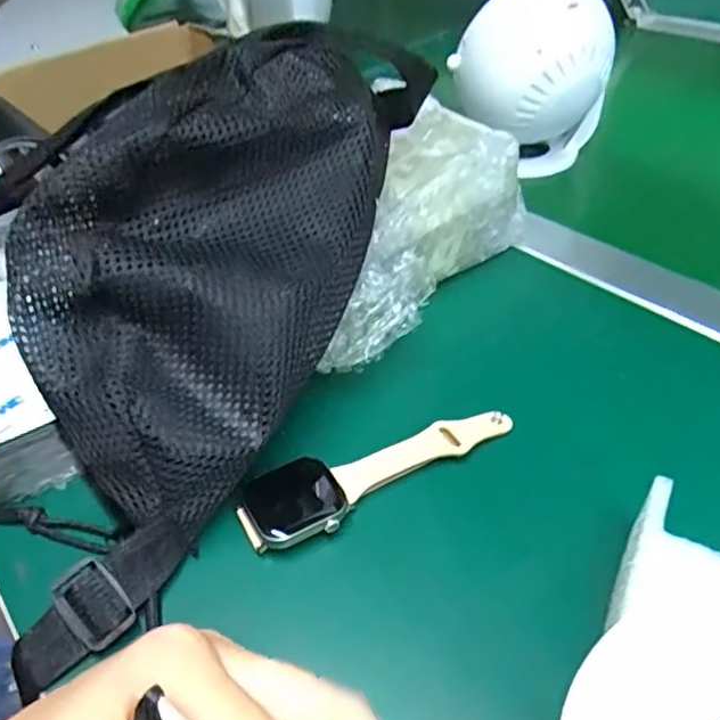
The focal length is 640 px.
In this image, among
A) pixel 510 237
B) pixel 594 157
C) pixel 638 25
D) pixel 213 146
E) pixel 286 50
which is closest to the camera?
pixel 213 146

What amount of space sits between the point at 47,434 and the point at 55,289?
0.074m

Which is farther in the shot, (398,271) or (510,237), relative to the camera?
(510,237)

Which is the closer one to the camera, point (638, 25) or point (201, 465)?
point (201, 465)

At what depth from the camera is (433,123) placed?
0.409m

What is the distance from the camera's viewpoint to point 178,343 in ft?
0.822

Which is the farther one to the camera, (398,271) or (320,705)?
(398,271)

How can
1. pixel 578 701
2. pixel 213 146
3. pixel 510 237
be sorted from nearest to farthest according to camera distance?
pixel 578 701 → pixel 213 146 → pixel 510 237

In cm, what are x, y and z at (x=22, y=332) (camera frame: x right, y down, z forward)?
(-12.8, -1.1, 23.5)

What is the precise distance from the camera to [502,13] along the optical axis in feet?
1.477

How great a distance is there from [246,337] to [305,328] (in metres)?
0.031

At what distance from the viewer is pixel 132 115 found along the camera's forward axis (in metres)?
0.275

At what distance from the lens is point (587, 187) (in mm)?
945

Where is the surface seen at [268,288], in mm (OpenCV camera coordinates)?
(-39, -30, 272)

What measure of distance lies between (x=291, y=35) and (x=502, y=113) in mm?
198

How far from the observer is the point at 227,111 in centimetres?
27.8

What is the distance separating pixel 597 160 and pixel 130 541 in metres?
0.862

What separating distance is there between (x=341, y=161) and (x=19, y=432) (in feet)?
0.627

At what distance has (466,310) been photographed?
0.377 meters

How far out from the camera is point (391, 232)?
34.0 cm

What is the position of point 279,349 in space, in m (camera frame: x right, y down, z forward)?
(-0.034, -0.004, 0.265)

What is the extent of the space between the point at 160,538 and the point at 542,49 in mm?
394

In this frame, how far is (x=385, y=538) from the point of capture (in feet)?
0.907
